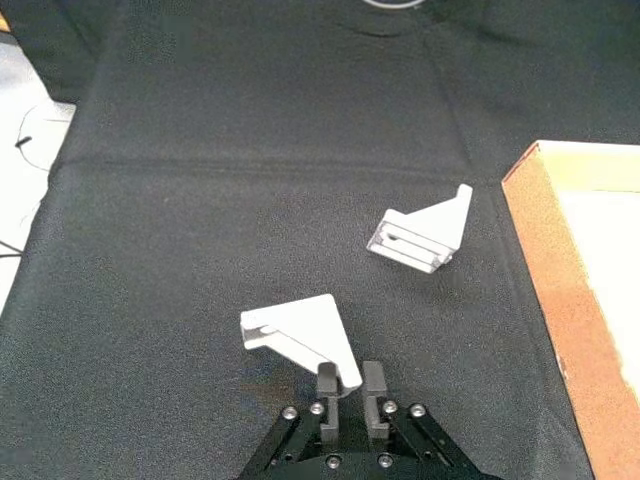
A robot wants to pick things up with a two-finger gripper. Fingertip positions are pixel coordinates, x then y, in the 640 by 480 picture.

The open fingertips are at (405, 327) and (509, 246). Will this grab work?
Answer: No

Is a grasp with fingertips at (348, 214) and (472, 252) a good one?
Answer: Yes

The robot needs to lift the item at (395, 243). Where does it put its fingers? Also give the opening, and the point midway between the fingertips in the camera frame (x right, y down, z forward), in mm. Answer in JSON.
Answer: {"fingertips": [[412, 303], [426, 176]], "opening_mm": 84, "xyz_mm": [57, -4, 220]}

